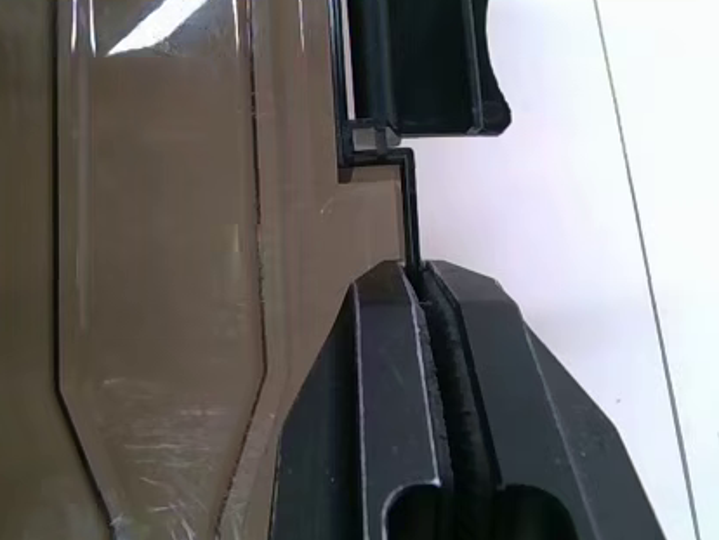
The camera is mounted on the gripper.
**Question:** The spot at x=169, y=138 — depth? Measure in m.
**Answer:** 0.126 m

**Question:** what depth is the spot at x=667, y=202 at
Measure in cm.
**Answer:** 27.9 cm

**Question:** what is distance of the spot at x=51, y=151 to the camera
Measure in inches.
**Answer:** 4.9 in

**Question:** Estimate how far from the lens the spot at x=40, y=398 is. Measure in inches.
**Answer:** 4.7 in

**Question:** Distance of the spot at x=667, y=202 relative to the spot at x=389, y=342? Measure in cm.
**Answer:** 24.1 cm

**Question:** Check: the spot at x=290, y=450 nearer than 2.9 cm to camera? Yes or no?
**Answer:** no

